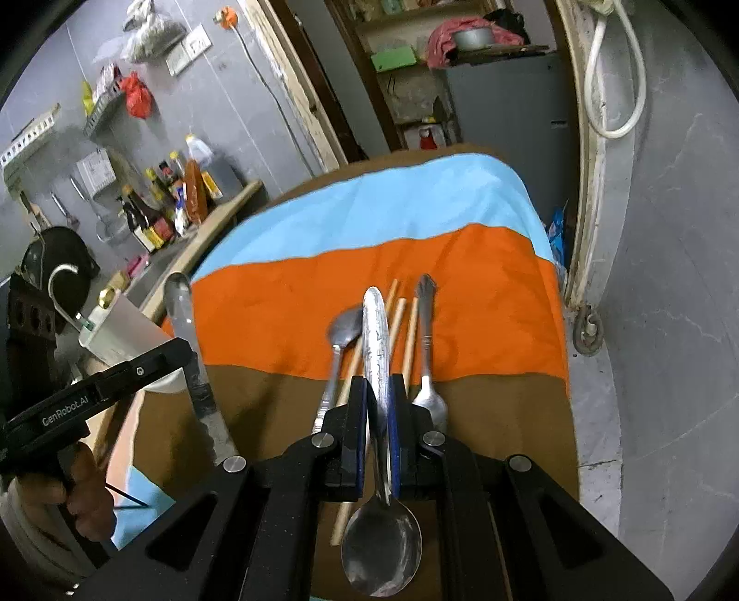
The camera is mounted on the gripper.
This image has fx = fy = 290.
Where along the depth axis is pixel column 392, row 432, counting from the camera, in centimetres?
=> 8.6 centimetres
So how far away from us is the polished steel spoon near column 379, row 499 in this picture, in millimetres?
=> 95 millimetres
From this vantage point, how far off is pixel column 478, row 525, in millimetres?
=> 46 millimetres
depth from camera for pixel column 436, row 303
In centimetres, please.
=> 23.0 centimetres
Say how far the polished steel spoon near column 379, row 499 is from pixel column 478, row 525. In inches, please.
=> 2.4 inches
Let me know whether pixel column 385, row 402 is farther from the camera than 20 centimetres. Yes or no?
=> no
